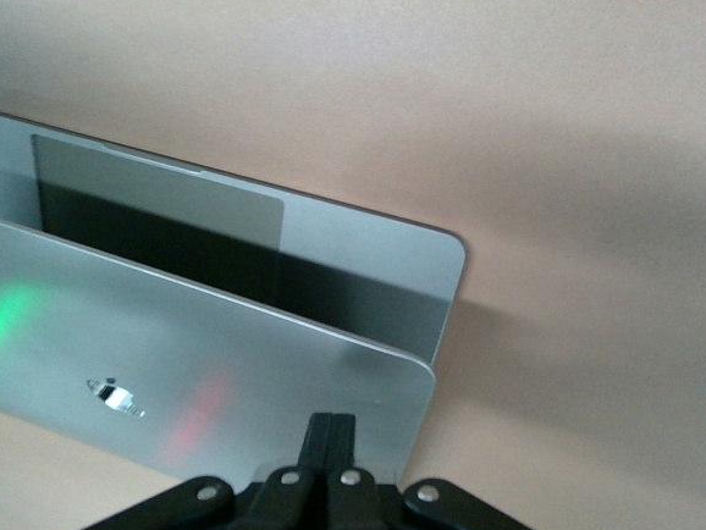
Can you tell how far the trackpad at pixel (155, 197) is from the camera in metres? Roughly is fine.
about 0.23 m
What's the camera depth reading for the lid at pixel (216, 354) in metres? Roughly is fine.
about 0.17 m
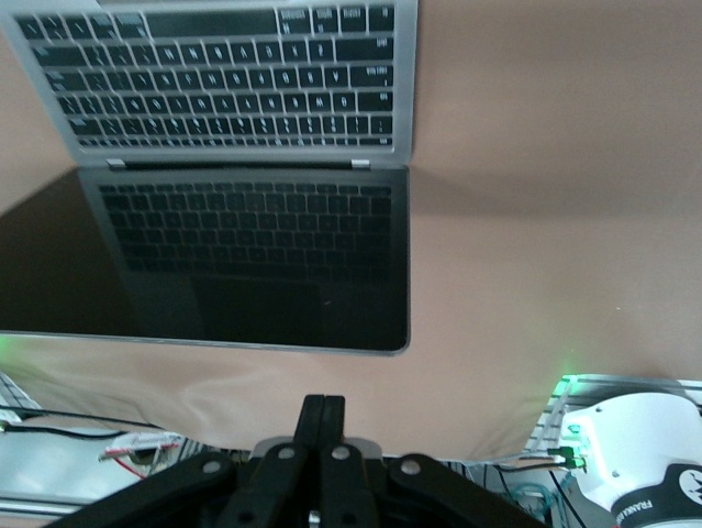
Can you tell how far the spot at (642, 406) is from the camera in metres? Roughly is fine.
about 0.51 m
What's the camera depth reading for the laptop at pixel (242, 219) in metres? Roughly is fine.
about 0.30 m
